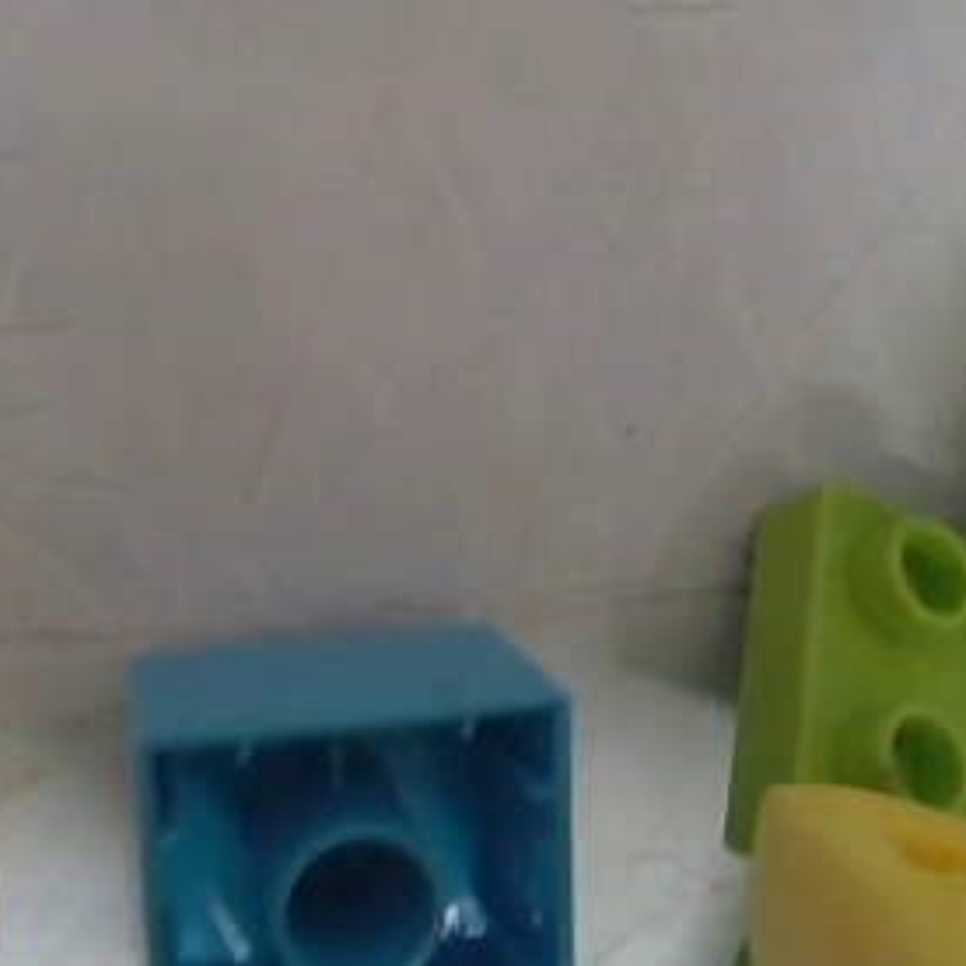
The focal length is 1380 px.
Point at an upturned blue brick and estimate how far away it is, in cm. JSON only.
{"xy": [351, 757], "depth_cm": 10.1}
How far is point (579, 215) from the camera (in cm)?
12.2
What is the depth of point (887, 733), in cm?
10.6
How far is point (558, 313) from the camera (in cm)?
12.2
